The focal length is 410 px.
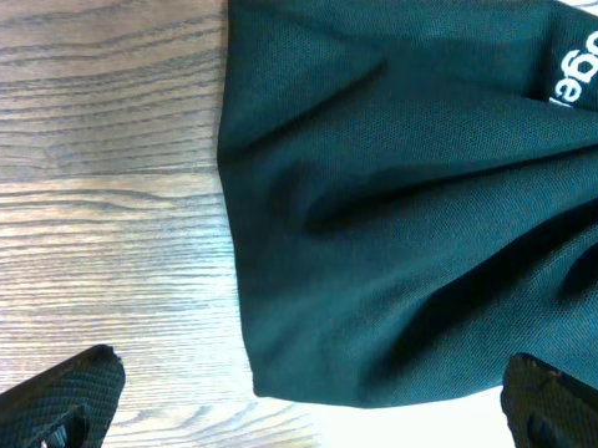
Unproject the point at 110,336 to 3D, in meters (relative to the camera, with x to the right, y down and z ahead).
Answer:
(-0.104, 0.062, 0.226)

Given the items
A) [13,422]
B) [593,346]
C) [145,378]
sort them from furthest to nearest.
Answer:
[145,378] > [593,346] > [13,422]

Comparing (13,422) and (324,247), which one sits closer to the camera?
(13,422)

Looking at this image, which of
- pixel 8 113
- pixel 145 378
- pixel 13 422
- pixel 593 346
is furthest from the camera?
pixel 145 378

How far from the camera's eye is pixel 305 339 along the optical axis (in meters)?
0.213

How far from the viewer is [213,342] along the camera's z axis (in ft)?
0.759

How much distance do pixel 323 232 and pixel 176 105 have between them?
0.269 ft

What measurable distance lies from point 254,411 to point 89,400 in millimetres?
203

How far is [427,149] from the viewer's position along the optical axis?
0.168 m

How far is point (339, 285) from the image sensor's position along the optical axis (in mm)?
192

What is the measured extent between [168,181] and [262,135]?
1.83 inches

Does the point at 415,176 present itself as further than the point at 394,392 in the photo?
No

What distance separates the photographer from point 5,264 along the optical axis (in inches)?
7.81

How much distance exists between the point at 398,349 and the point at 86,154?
6.92 inches

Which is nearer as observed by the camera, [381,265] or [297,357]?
[381,265]

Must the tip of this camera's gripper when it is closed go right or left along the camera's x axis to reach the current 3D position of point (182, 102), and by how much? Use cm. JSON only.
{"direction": "left", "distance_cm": 4.8}

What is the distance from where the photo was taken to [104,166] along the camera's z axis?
0.174 meters

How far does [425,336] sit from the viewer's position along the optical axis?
0.209 metres

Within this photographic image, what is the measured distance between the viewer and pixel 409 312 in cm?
20.7

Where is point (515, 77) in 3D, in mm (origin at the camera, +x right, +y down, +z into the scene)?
(87, -59, 158)

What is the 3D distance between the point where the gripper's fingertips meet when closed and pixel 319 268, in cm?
9.6

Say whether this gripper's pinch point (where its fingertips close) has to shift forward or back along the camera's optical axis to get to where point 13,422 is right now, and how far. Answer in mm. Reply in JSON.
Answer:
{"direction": "back", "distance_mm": 31}

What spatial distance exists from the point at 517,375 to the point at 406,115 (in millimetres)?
107

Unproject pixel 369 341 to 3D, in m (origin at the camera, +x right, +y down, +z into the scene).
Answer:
(0.037, 0.062, 0.210)

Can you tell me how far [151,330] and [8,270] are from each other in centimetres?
7.4

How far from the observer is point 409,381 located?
8.33 inches

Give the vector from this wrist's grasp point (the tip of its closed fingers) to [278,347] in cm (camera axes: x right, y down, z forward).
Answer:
(-1.3, 3.3, 12.3)
